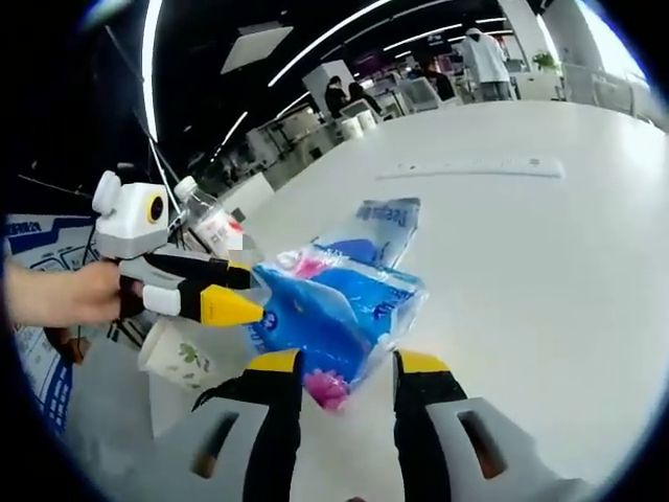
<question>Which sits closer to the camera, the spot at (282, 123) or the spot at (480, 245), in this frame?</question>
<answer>The spot at (480, 245)</answer>
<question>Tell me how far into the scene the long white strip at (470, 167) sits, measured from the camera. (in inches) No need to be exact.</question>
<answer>10 inches</answer>
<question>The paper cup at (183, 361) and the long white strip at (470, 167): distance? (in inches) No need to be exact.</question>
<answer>16 inches</answer>
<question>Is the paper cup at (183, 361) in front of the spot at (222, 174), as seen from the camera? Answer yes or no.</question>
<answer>Yes</answer>
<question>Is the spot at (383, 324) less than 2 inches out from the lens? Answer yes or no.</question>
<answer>No</answer>
